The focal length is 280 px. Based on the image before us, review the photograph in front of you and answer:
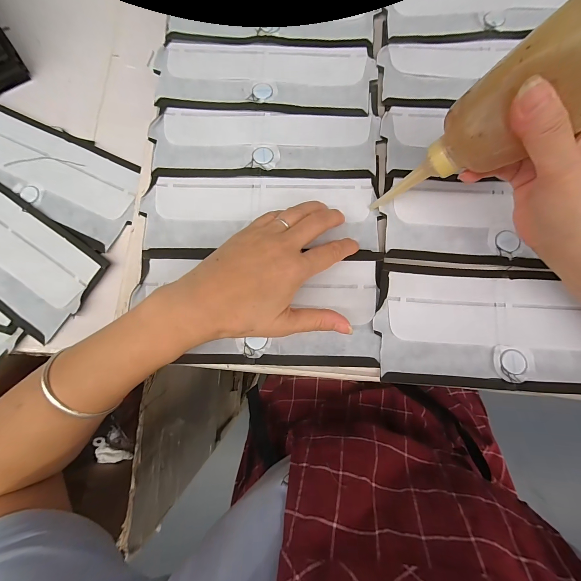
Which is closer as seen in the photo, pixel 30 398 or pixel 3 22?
pixel 30 398

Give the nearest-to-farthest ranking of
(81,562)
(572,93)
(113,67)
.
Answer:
(572,93), (81,562), (113,67)

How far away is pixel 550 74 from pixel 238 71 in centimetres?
27.8

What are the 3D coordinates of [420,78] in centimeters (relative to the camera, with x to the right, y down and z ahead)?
(13.9, -22.6, 29.8)

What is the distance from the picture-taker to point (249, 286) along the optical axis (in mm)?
212

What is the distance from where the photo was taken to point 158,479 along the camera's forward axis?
373 mm

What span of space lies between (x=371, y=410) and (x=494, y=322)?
22.0 cm

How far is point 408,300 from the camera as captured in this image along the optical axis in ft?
0.869

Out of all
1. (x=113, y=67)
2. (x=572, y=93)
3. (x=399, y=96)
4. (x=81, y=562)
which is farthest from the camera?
(x=113, y=67)

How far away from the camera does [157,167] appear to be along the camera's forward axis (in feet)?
0.962

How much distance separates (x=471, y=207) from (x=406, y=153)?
0.281 feet

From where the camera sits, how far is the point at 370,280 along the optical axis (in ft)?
0.893

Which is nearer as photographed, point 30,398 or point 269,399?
point 30,398

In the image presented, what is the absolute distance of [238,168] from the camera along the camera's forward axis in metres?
0.290

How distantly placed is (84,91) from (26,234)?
0.621 ft

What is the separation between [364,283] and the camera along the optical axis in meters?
0.272

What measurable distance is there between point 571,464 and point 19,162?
784mm

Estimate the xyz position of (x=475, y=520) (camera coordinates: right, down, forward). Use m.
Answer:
(0.139, 0.173, 0.210)

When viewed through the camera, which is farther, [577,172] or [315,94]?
[315,94]

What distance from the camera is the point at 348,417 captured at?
399mm

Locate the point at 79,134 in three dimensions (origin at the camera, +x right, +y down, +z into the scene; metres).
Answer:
(-0.251, -0.186, 0.333)

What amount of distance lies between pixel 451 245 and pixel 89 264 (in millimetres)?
379

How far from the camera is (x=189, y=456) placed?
0.469m
